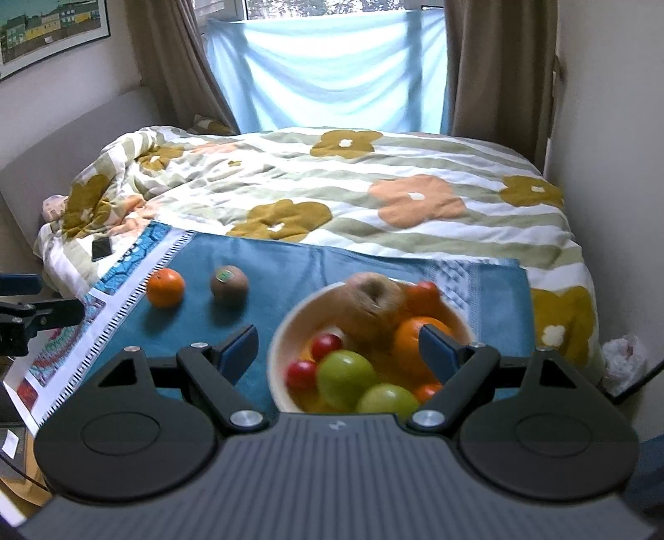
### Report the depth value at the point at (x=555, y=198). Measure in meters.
about 0.802 meters

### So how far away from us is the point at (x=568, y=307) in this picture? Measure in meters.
about 0.500 meters

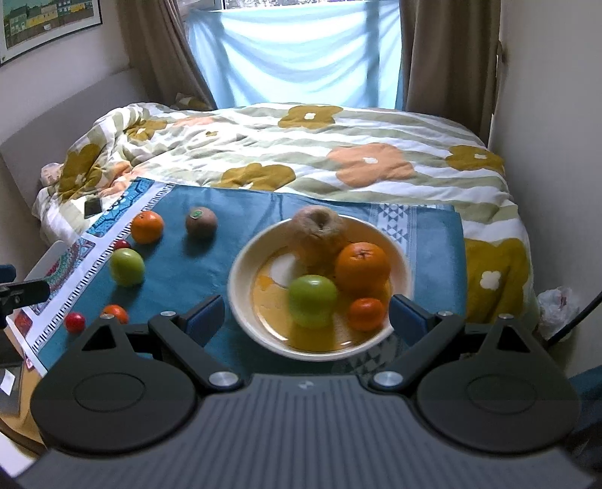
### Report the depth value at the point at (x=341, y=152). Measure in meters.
about 0.954 meters

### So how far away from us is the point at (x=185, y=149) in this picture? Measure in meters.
about 1.116 meters

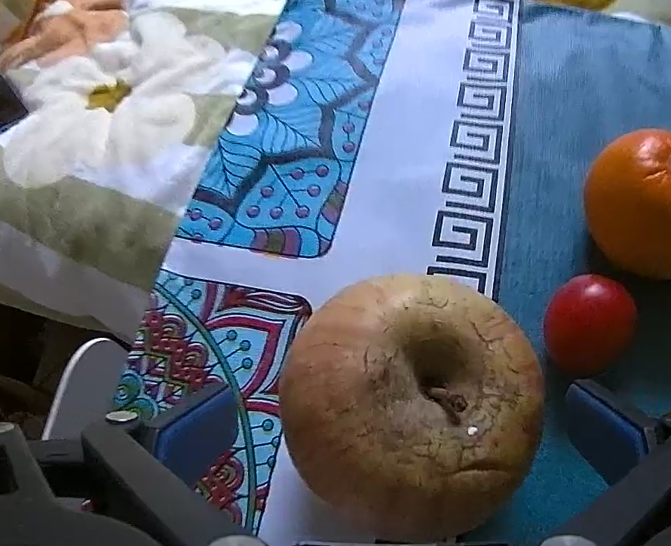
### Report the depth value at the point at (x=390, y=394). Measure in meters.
about 0.128 meters

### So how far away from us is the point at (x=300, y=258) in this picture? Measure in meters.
about 0.219 meters

